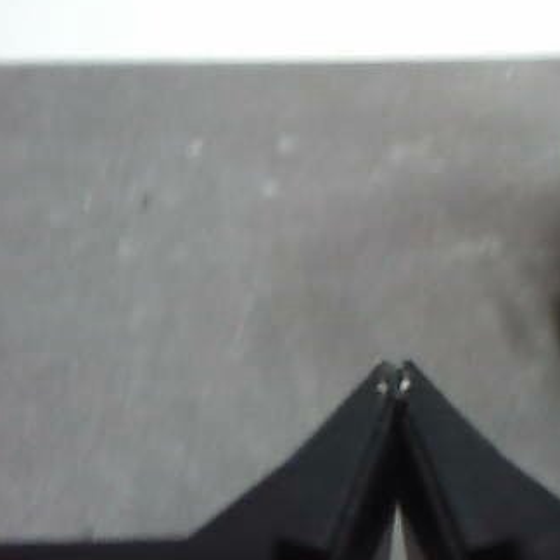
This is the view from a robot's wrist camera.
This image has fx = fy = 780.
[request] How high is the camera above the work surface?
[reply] Around 23.4 centimetres
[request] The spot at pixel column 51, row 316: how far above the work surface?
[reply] Around 0.0 centimetres
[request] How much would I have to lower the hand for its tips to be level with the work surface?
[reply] Around 14.5 centimetres
